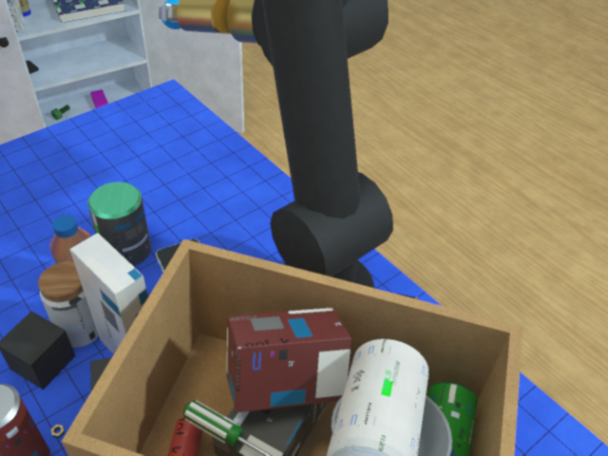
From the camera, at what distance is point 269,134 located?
214.1 cm

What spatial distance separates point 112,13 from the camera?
76.57 inches

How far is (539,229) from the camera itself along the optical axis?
6.133 feet

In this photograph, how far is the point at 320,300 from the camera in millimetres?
700

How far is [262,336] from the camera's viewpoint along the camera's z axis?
633mm

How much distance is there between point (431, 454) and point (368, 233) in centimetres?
25.4

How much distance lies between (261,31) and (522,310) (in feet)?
3.97

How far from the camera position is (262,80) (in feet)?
7.80

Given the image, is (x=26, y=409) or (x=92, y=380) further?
(x=92, y=380)

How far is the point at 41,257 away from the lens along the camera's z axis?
908 millimetres

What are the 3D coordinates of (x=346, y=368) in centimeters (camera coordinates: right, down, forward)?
(4.4, 14.7, 65.5)

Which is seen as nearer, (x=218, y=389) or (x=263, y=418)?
(x=263, y=418)

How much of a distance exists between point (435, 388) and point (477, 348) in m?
0.06

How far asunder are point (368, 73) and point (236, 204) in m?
1.58

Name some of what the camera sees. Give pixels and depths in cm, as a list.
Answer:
- can (121,219): 82.9 cm
- box (109,289): 64.9 cm
- jar (67,303): 73.7 cm

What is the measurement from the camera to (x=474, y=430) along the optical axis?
0.71m

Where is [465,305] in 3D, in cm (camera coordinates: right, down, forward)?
(42.2, 20.3, 165.8)

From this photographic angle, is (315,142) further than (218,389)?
No
